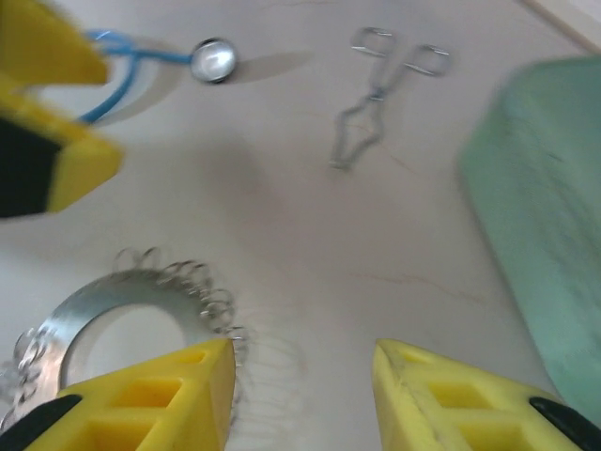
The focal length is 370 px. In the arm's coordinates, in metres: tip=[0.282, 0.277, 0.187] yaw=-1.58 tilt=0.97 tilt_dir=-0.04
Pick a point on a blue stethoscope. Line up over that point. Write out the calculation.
Blue stethoscope: pixel (211, 61)
Spot straight below the gripper: (290, 401)
Error right in the picture ≈ -0.088 m
Error up in the picture ≈ 0.314 m
Picture right, in the arm's axes = (cos(yaw), sin(yaw)) = (cos(-1.58), sin(-1.58)) = (-0.009, -1.000)
Picture up, in the arm's axes = (-sin(yaw), cos(yaw)) = (1.000, -0.009)
Move = error right × picture right + error up × picture up = -0.088 × (-0.009, -1.000) + 0.314 × (1.000, -0.009) = (0.315, 0.085) m
Goal = tip + move = (0.282, 0.277) + (0.315, 0.085) = (0.597, 0.362) m
Distance to move = √(0.315² + 0.085²) = 0.326 m
Already lined up (within 0.02 m)? 0.326 ≥ 0.02, so no
